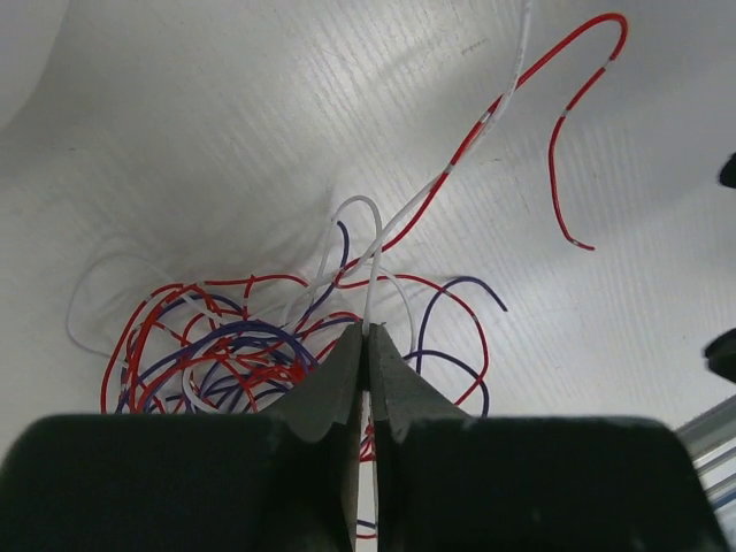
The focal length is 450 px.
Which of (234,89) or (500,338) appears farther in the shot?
(500,338)

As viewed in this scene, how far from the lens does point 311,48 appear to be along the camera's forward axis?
6.03 inches

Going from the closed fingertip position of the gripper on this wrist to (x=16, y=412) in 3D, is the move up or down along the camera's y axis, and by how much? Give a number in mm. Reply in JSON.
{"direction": "down", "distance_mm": 37}

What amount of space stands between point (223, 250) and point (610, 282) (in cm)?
18.3

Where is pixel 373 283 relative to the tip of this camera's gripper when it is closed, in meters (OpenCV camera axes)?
(0.003, -0.017, 0.042)

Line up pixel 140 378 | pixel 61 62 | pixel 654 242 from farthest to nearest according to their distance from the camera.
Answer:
1. pixel 654 242
2. pixel 140 378
3. pixel 61 62

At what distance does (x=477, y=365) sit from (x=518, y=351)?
22 millimetres

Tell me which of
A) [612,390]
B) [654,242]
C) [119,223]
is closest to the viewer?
[119,223]

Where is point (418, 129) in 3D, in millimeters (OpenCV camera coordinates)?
(18, -59, 172)

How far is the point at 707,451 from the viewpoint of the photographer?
30.4 centimetres

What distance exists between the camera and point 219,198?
167mm

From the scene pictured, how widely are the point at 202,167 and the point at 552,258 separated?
156 millimetres

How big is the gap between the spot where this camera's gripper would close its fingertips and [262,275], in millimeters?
58

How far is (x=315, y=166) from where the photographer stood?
0.556ft

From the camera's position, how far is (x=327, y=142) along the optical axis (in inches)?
6.57

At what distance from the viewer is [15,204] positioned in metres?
0.15

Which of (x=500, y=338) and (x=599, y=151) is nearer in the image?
(x=599, y=151)

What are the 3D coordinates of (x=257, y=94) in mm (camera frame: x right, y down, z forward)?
(-40, -65, 156)

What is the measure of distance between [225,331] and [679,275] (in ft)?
0.74

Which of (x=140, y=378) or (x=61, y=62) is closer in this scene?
(x=61, y=62)

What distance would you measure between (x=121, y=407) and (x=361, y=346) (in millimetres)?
118

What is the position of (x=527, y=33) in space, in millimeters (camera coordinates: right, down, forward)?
(58, -92, 166)

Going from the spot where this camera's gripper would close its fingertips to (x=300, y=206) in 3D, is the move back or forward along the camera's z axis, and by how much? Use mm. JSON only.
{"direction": "forward", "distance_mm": 25}

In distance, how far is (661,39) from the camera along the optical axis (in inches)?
6.98

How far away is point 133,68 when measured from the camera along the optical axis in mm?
145

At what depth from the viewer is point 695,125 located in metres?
0.20

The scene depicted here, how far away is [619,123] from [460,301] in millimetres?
101
